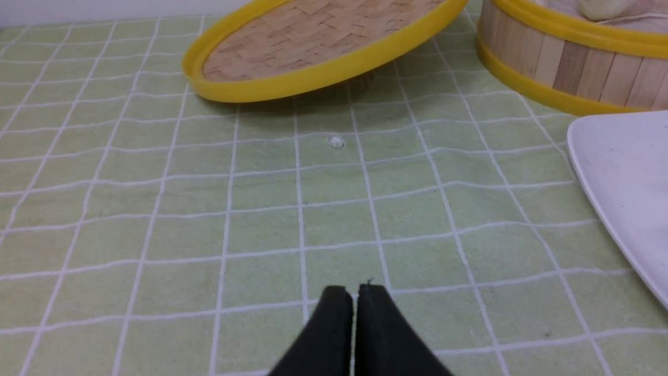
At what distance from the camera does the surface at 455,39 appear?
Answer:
0.519m
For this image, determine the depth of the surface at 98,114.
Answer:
0.443m
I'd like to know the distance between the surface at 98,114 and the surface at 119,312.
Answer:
0.220m
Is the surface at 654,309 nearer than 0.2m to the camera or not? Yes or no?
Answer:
No
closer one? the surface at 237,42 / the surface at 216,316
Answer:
The surface at 216,316
